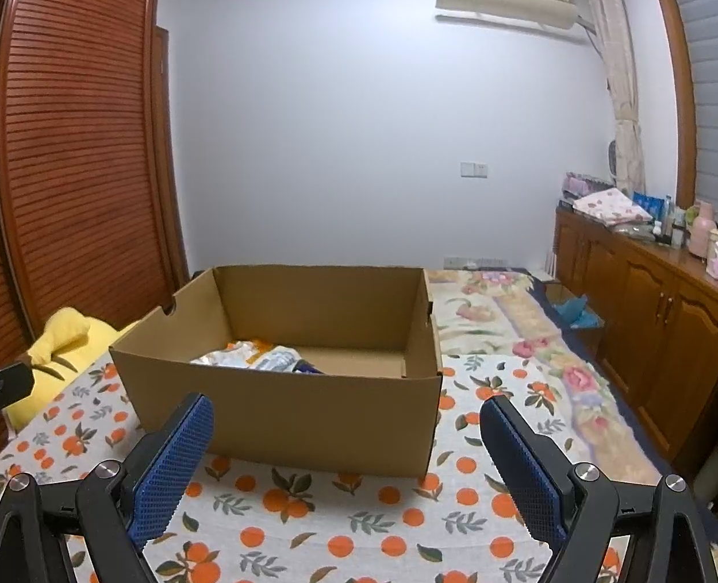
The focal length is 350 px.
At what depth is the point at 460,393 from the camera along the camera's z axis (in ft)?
1.34

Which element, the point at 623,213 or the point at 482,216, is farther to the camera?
the point at 482,216

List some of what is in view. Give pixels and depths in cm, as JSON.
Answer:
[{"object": "open brown cardboard box", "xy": [287, 411], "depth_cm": 27.1}, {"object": "flowered quilt", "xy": [494, 308], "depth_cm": 123.2}, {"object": "orange-print sheet", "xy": [356, 543], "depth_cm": 23.2}]

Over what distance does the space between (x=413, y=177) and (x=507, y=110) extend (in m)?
0.75

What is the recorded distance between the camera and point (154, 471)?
0.223 feet

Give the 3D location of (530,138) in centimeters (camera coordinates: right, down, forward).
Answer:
(106.9, -95.3, 187.3)

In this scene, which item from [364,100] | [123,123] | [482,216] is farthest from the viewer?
[482,216]

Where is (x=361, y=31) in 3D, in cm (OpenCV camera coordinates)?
(2.8, -155.3, 170.6)

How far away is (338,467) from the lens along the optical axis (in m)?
0.30

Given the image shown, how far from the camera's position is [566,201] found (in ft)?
6.23

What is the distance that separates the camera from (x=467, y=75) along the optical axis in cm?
176.7

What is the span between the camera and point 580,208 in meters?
1.60

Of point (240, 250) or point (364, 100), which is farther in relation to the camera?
point (240, 250)

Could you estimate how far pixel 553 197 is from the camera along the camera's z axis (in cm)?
200.1

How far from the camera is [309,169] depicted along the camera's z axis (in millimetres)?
2076

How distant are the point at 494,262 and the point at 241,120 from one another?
1864 mm

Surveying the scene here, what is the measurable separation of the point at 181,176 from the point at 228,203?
41.4 centimetres

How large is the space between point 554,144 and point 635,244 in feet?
3.18
